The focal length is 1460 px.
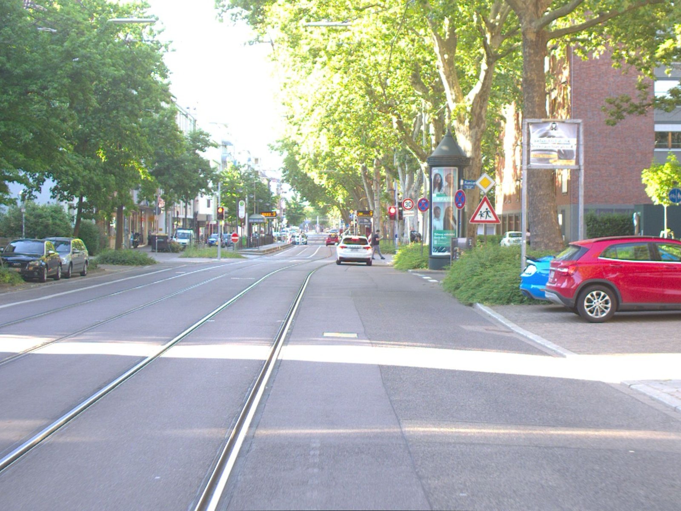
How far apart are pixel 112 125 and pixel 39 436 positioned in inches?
2020

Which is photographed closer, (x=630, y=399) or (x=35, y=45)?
(x=630, y=399)

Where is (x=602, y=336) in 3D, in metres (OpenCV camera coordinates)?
(4.11, 1.26, 22.92)

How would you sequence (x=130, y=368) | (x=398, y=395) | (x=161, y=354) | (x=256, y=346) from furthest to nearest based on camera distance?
(x=256, y=346) → (x=161, y=354) → (x=130, y=368) → (x=398, y=395)

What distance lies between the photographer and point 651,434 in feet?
38.3

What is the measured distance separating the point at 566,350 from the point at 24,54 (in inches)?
1099

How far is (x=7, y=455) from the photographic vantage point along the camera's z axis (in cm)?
997

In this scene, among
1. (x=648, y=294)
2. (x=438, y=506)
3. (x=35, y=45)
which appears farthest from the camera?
(x=35, y=45)

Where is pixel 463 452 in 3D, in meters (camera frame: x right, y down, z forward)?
(0.86, 1.37, 10.22)

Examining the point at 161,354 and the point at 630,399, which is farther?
the point at 161,354

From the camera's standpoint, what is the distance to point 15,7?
44.3m

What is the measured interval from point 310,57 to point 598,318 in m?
46.3

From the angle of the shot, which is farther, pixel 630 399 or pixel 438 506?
pixel 630 399

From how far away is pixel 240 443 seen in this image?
35.3ft

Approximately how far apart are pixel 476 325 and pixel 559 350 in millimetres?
4573

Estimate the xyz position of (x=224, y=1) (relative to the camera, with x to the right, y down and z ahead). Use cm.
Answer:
(-317, -690, 3978)

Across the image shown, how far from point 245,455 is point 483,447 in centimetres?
176

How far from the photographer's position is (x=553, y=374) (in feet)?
55.0

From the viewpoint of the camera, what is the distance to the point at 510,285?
103ft

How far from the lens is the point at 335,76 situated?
6381cm

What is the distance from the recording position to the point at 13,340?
65.3 ft

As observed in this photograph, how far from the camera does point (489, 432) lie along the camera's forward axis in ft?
37.1

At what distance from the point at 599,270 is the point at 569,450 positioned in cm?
1529
